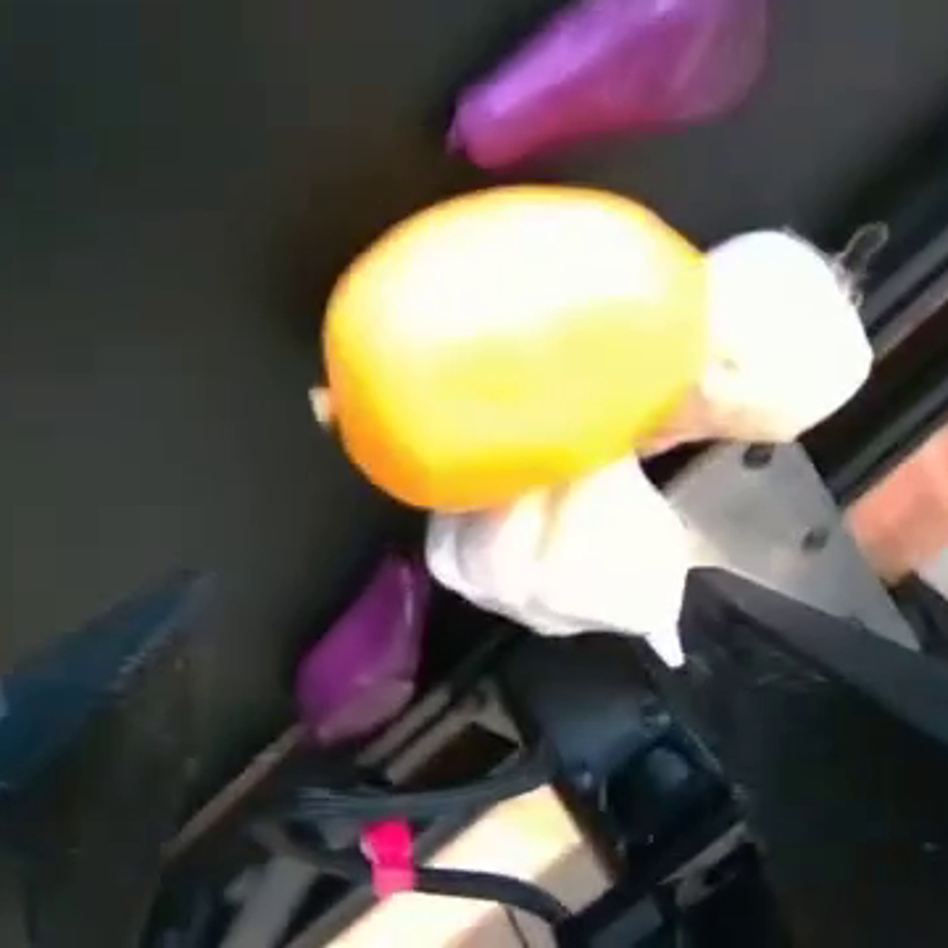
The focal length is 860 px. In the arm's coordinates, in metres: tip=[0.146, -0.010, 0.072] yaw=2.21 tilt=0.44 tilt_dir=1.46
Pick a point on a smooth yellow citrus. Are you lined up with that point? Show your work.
Smooth yellow citrus: at (512, 343)
Spot straight below the gripper: (343, 394)
Error right in the image ≈ 0.027 m
Error up in the image ≈ 0.010 m
Image right, in the arm's axes = (cos(yaw), sin(yaw)) = (cos(2.21), sin(2.21)) = (-0.597, 0.803)
Image up, in the arm's axes = (-sin(yaw), cos(yaw)) = (-0.803, -0.597)
Move = error right * image right + error up * image up = 0.027 * (-0.597, 0.803) + 0.010 * (-0.803, -0.597) = (-0.024, 0.016) m
New position = tip + move = (0.146, -0.010) + (-0.024, 0.016) = (0.122, 0.006) m
Length of the move = sqrt((-0.024)^2 + 0.016^2) = 0.029 m
Lined up (within 0.02 m)? 0.029 >= 0.02, so no
